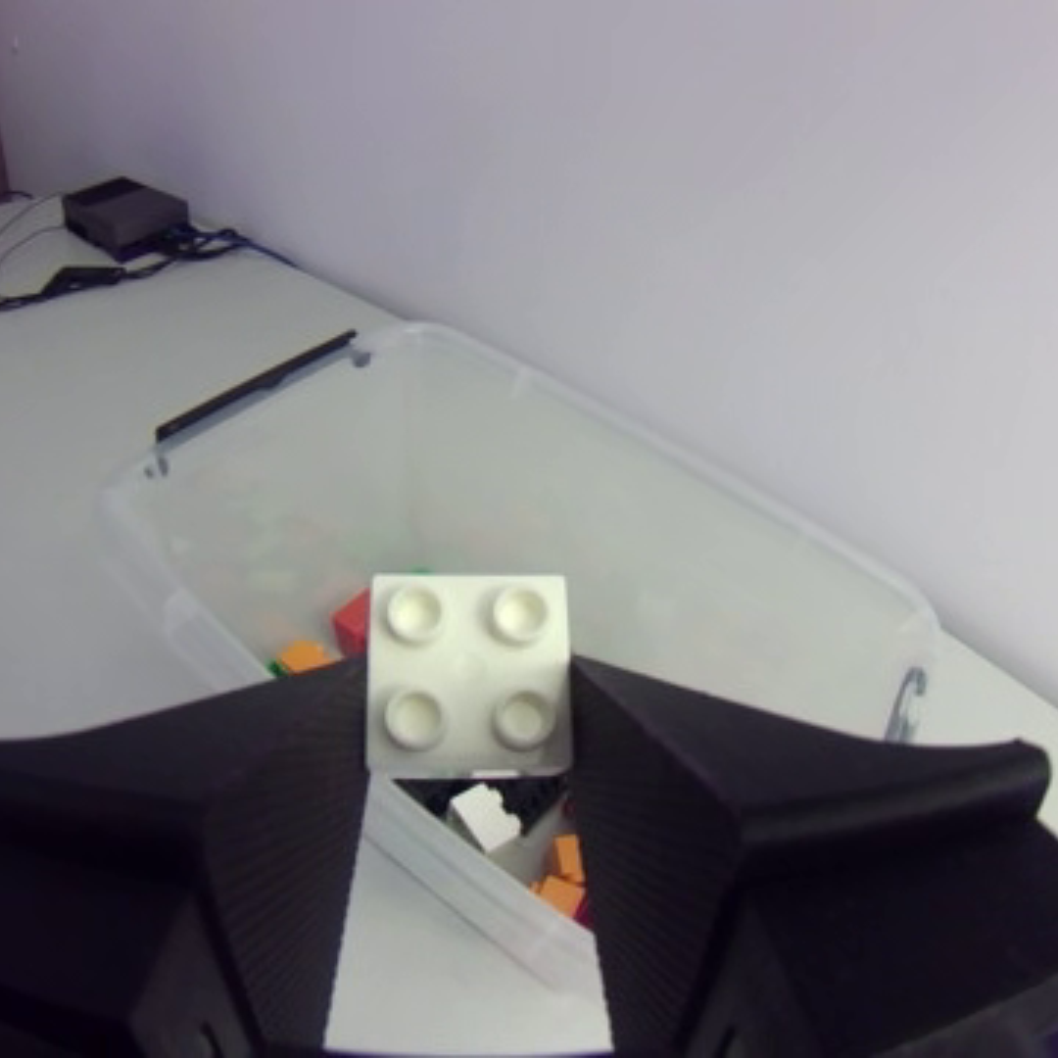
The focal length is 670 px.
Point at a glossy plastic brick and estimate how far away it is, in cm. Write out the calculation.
Location: (468, 633)
Edge pixels: (470, 577), (470, 774)
Apparent size = 774 − 577 = 197 px
Physical size ≈ 3.0 cm
Distance = focal length × physical size ÷ apparent size = 670 × 3.0 ÷ 197 = 10.2 cm
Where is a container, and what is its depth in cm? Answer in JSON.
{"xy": [424, 456], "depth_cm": 35.1}
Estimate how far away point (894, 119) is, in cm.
31.1
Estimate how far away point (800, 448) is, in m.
0.482
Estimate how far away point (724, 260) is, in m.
0.448
